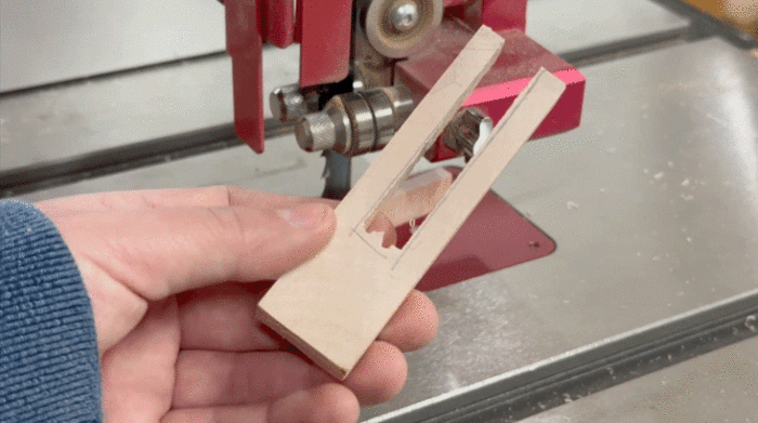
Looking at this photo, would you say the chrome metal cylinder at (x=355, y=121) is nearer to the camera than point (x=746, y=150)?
yes
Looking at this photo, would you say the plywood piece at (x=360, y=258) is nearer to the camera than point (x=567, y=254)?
yes
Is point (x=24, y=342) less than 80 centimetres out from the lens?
yes
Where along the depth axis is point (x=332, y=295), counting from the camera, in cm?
About 48.5 centimetres.
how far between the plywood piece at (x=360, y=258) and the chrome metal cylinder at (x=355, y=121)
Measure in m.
Just about 0.064 metres.
